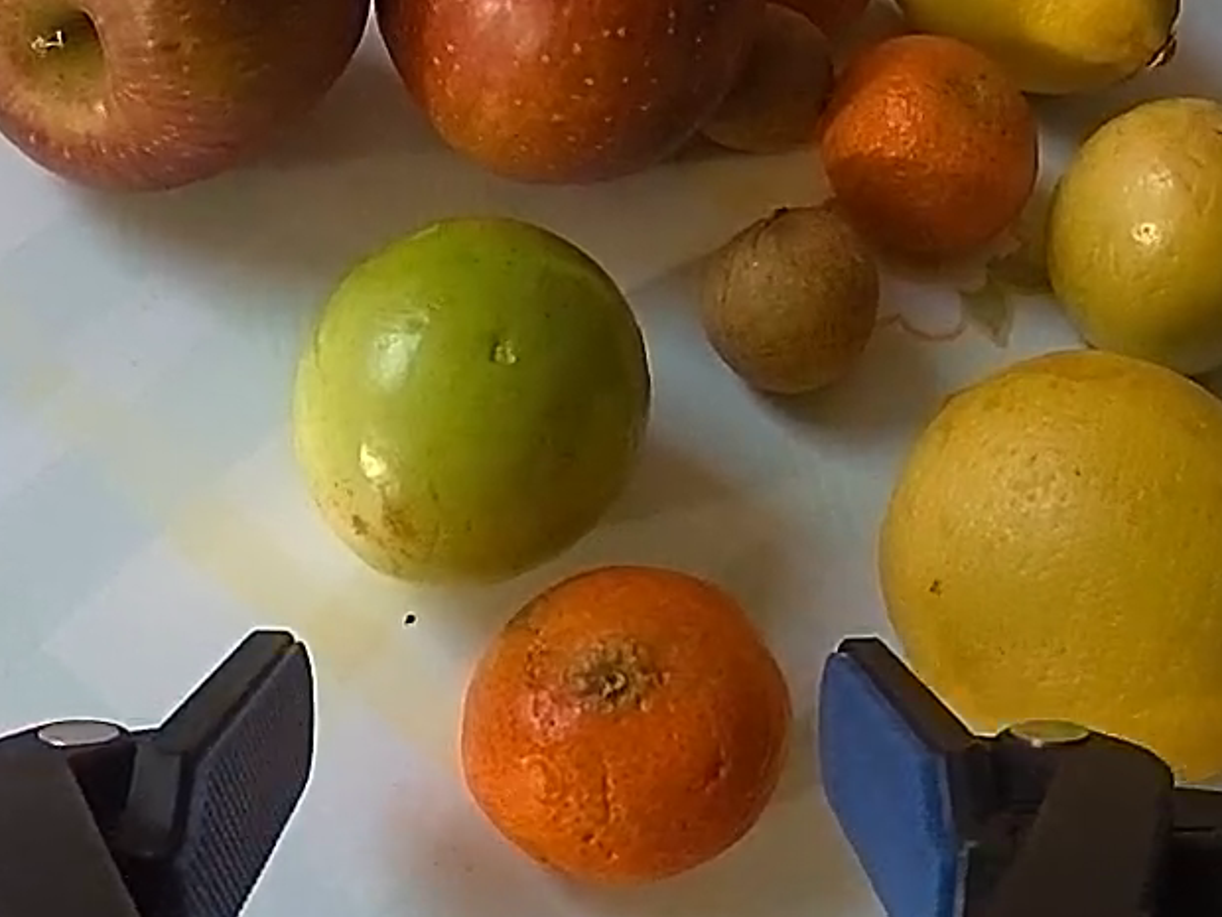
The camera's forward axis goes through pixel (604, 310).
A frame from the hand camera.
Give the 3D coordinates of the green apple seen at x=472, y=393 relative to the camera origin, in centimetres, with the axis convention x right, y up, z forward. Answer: (-1.0, -0.9, 17.4)
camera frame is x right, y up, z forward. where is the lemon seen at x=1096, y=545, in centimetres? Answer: (6.6, -2.8, 16.9)
